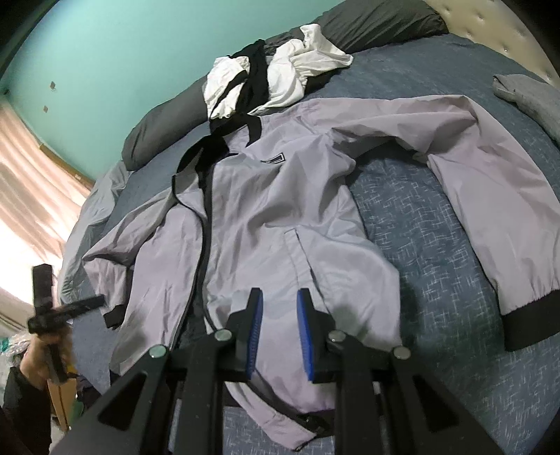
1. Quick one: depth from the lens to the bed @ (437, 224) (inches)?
7.5 inches
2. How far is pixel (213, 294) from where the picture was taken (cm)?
26.8 centimeters
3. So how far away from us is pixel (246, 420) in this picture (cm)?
17.9 centimeters
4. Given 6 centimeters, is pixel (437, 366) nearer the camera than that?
no
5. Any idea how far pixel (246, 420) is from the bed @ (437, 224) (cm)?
30.7 centimeters
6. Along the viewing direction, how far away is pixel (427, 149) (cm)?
21.1 centimeters
